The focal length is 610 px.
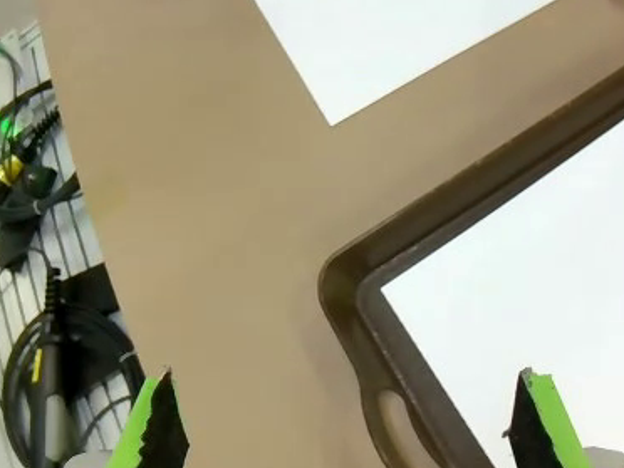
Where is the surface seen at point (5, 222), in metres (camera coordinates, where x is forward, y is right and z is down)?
(0.759, -0.420, -0.012)

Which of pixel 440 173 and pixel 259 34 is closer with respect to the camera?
pixel 440 173

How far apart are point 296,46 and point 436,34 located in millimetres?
133

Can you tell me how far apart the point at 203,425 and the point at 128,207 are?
21.5cm

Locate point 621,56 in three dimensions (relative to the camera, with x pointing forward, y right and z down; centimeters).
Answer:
(44.9, 26.0, -14.8)

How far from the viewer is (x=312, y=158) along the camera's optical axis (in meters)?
0.505

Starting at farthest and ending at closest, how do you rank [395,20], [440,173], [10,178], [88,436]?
1. [10,178]
2. [88,436]
3. [395,20]
4. [440,173]

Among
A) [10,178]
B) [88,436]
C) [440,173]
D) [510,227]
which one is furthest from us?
[10,178]

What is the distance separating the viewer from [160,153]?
0.558 m

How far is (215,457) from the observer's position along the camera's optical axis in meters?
0.445

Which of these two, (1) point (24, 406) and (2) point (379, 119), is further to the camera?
(1) point (24, 406)

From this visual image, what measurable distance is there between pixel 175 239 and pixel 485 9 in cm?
34.4

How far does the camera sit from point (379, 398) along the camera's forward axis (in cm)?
40.5

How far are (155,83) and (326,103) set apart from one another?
0.191 meters

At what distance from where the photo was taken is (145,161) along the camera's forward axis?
561mm

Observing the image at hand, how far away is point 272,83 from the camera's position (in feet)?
1.785

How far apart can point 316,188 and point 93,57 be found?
331mm

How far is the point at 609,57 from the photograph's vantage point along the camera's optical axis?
1.482 feet

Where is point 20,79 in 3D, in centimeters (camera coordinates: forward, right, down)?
(87.0, -46.8, -24.0)

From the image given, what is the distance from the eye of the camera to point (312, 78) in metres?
0.532

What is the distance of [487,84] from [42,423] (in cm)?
57.3

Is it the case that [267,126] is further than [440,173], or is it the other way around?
[267,126]

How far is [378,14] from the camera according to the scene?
1.755ft
